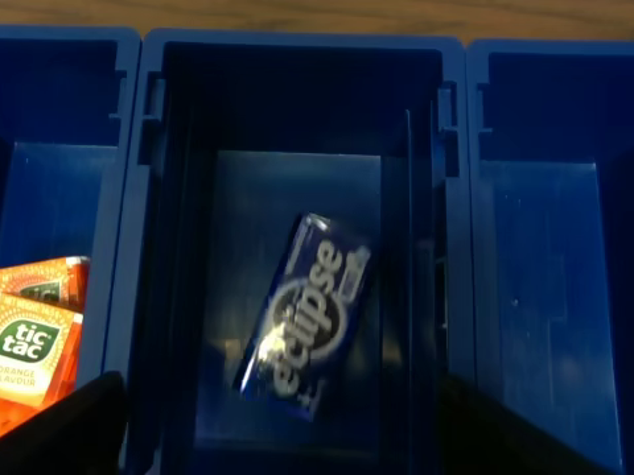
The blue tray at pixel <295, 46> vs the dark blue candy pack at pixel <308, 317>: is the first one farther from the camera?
no

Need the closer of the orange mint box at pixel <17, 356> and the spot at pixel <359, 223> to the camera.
the orange mint box at pixel <17, 356>

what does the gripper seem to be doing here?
it looks like it's picking or sorting small candy packs in plastic bins.

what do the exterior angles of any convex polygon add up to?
taking one at each corner, they always add up to 360 degrees.

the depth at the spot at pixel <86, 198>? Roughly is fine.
0.20 metres

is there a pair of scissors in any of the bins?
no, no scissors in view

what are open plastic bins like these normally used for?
they're normally used for storing and sorting small items.

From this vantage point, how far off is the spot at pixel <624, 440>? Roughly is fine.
0.19 metres

